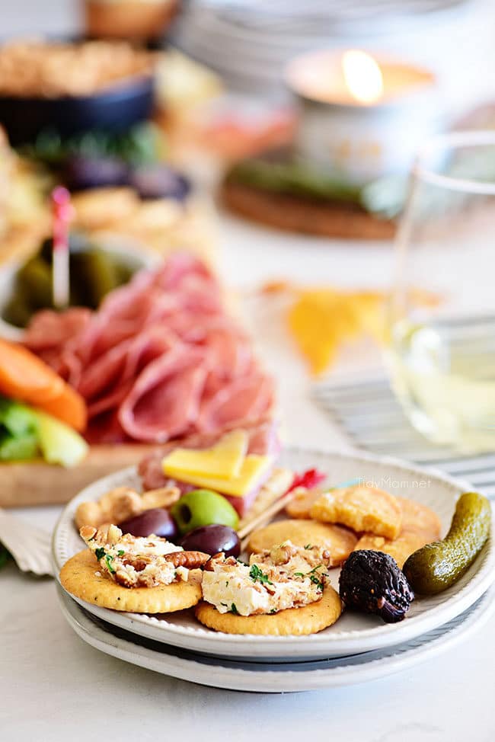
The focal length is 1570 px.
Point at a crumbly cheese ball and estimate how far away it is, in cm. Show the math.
Position in the image: (266, 580)
Endpoints: (202, 590), (326, 570)
Apparent size = sqrt((326 - 202)**2 + (590 - 570)**2) = 126 px
Actual size ~ 4.1 cm
Depth = focal length * actual size / apparent size = 1570 * 4.1 / 126 = 51.1 cm
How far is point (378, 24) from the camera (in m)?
1.204
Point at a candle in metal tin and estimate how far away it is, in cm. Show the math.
Position in the image: (362, 112)
Endpoints: (298, 100), (438, 127)
Apparent size = sqrt((438 - 298)**2 + (127 - 100)**2) = 143 px
Actual size ~ 9.1 cm
Depth = focal length * actual size / apparent size = 1570 * 9.1 / 143 = 99.9 cm
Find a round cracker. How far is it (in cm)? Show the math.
Position in the image: (275, 621)
Endpoints: (200, 622), (340, 612)
Apparent size = sqrt((340 - 200)**2 + (622 - 612)**2) = 140 px
Actual size ~ 4.5 cm
Depth = focal length * actual size / apparent size = 1570 * 4.5 / 140 = 50.5 cm
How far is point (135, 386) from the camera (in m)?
0.683
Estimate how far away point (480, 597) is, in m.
0.536
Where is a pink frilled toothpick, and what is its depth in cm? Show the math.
Position in the image: (61, 245)
Endpoints: (61, 186), (61, 308)
Apparent size = 308 - 186 = 122 px
Actual size ~ 6.0 cm
Depth = focal length * actual size / apparent size = 1570 * 6.0 / 122 = 77.2 cm
